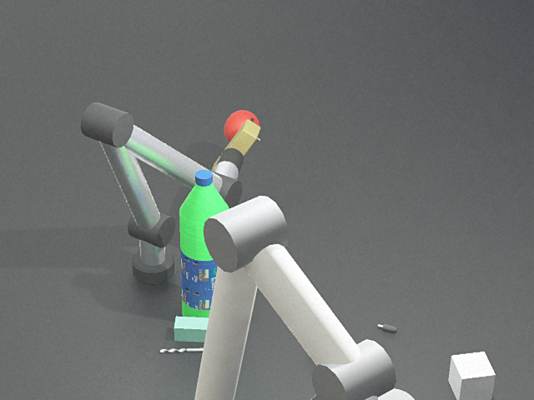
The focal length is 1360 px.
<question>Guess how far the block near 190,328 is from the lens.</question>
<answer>around 2.45 m</answer>
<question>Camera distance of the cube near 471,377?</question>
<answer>around 2.32 m</answer>
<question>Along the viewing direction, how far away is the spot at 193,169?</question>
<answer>around 2.48 m</answer>
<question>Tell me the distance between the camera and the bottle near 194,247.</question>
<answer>around 2.40 m</answer>
